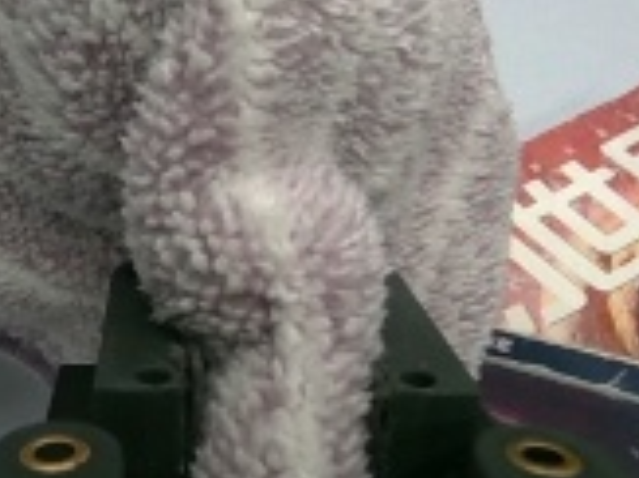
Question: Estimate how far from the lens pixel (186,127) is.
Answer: 0.084 m

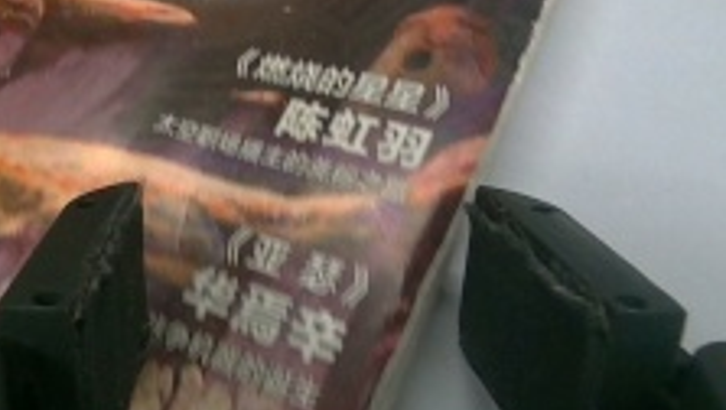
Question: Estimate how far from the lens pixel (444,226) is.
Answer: 0.098 m

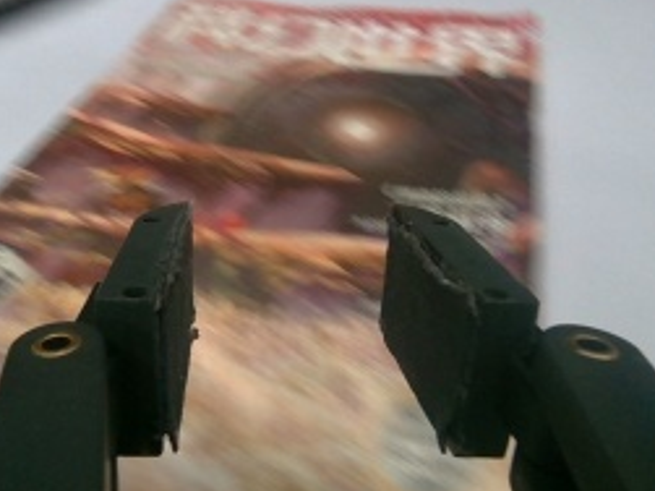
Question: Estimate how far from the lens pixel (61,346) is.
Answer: 0.070 m

